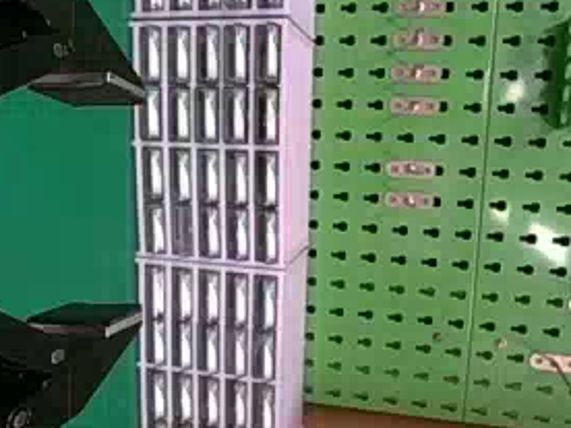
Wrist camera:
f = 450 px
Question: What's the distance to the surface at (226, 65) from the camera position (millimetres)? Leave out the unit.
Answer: 592

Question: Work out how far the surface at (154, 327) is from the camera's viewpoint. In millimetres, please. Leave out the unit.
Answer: 685

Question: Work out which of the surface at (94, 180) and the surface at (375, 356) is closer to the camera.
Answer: surface at (94, 180)

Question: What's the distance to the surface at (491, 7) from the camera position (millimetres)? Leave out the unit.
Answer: 626

